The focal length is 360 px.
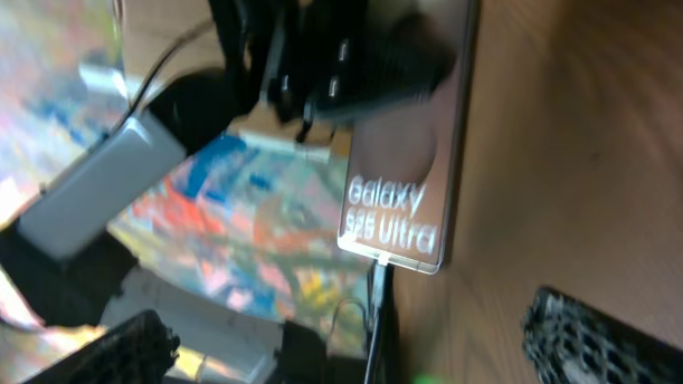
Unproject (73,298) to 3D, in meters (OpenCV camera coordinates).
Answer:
(-0.257, 0.102, 0.340)

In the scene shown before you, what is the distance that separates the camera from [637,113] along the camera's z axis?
21.4cm

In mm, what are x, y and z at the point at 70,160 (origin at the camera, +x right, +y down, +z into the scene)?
(-737, -87, 965)

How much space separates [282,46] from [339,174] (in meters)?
0.78

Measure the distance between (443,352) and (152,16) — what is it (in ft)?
2.53

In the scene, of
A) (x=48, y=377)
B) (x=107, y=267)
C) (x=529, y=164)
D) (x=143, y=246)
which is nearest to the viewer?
(x=48, y=377)

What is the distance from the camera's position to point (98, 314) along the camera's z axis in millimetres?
352

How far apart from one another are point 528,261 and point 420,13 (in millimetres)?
200

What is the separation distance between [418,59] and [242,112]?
0.563 ft

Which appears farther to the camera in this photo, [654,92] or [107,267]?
[107,267]

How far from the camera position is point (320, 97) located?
0.676 ft

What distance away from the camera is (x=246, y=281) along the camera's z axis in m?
1.33

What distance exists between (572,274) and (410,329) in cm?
26.8

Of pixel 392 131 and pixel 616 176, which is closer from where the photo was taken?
pixel 392 131

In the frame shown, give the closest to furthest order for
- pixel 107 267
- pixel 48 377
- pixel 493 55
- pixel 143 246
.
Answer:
1. pixel 48 377
2. pixel 107 267
3. pixel 493 55
4. pixel 143 246

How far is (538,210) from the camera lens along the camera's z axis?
0.28 m

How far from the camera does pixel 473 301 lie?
34.1 cm

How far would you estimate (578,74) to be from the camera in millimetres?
267

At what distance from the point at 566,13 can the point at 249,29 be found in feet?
0.83

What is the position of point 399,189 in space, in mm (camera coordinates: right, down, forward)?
(30, -1, 187)

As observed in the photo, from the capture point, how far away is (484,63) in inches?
16.43

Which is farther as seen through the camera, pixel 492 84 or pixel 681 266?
pixel 492 84

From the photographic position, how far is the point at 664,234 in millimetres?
185
